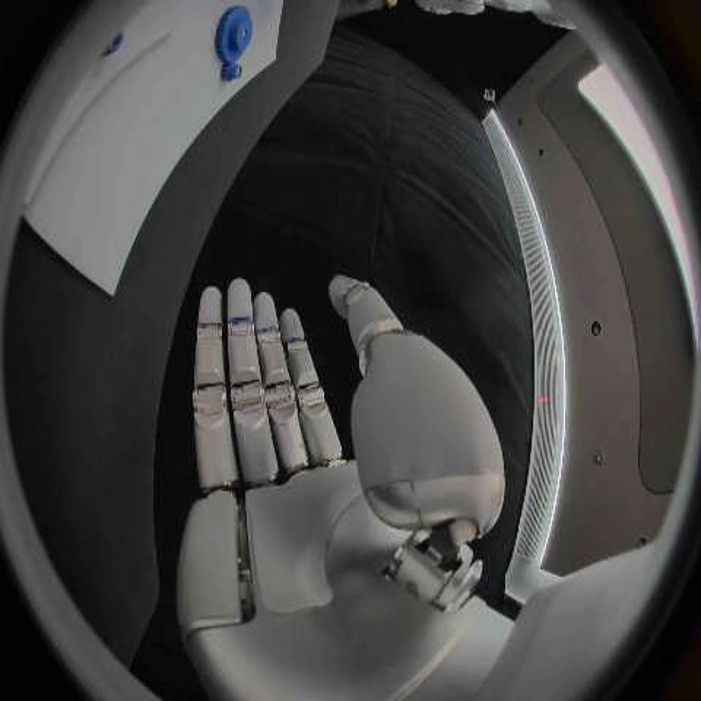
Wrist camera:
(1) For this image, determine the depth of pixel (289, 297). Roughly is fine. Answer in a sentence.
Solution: Pixel (289, 297) appears at a camera distance of 22 in.
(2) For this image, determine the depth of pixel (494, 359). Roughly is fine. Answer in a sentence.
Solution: Pixel (494, 359) appears at a camera distance of 33 in.
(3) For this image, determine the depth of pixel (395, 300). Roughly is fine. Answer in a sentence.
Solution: Pixel (395, 300) appears at a camera distance of 26 in.
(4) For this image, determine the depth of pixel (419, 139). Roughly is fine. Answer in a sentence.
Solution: Pixel (419, 139) appears at a camera distance of 37 in.
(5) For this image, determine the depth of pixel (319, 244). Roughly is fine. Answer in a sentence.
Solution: Pixel (319, 244) appears at a camera distance of 24 in.
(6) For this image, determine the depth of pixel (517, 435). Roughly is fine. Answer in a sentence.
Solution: Pixel (517, 435) appears at a camera distance of 34 in.
